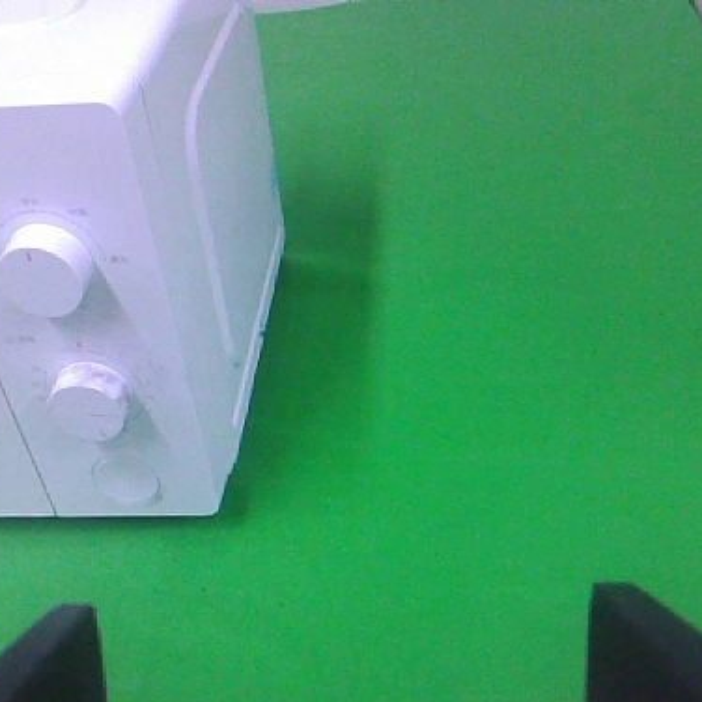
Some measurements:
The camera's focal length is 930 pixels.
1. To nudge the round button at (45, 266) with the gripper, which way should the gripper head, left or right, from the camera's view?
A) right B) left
B) left
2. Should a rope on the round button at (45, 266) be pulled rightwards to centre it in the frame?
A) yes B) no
A) yes
